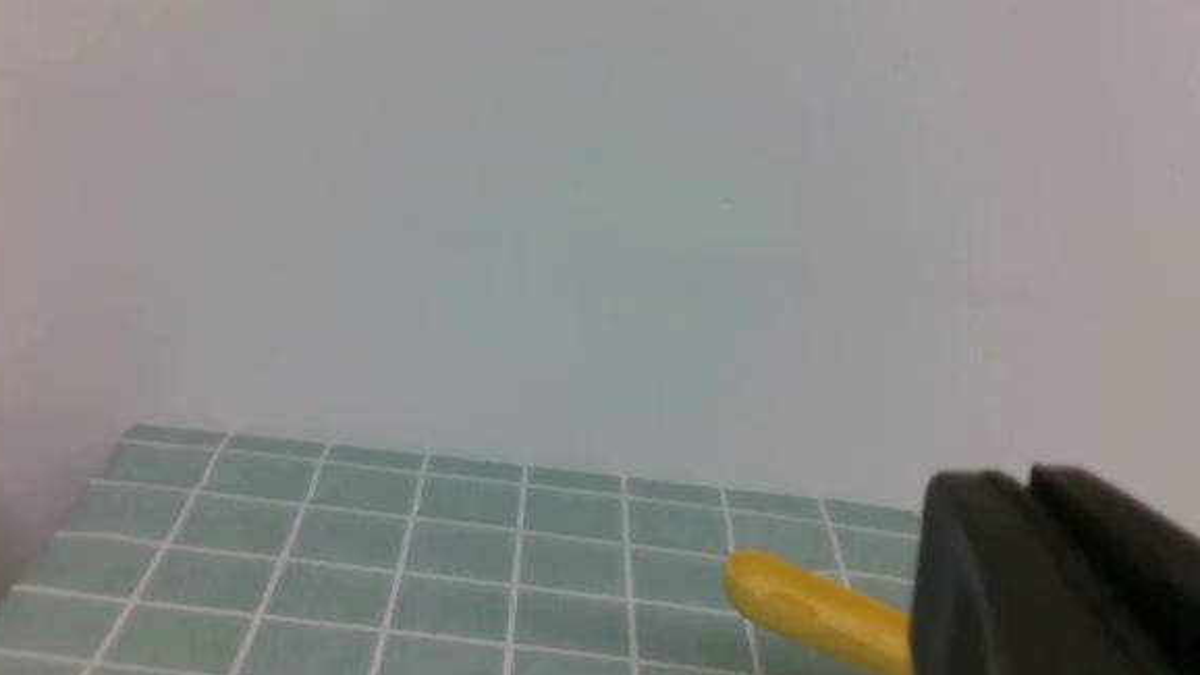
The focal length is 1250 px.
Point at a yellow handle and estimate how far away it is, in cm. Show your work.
Pixel: (773, 592)
Edges: (811, 644), (837, 585)
Apparent span = √((837 - 811)² + (644 - 585)²) = 64 px
Physical span ≈ 2.2 cm
Depth = focal length × physical span / apparent span = 1250 × 2.2 / 64 = 43.0 cm
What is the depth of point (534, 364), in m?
0.55
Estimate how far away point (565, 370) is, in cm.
55.4
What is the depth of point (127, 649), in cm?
43.1
